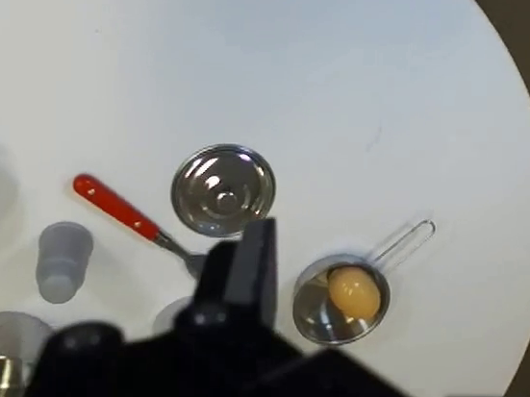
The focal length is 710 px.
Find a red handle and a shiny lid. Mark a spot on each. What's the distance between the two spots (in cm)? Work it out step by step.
Red handle: at (95, 192), depth ≈ 60.1 cm
Shiny lid: at (223, 183), depth ≈ 62.2 cm
Difference across the image ≈ 10.6 cm
Depth difference = 62.2 − 60.1 = 2.1 cm
Distance = √(difference across the image² + depth difference²) = √(10.6² + 2.1²) = 10.8 cm
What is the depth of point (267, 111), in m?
0.613
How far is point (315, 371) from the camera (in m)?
0.094
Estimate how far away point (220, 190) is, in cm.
62.4
